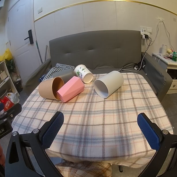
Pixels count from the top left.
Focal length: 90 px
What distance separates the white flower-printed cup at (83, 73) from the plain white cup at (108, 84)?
5.8 inches
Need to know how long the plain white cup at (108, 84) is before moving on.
4.6 inches
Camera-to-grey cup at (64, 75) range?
14.7 inches
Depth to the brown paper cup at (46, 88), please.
10.7 inches
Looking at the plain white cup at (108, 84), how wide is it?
2.7 inches
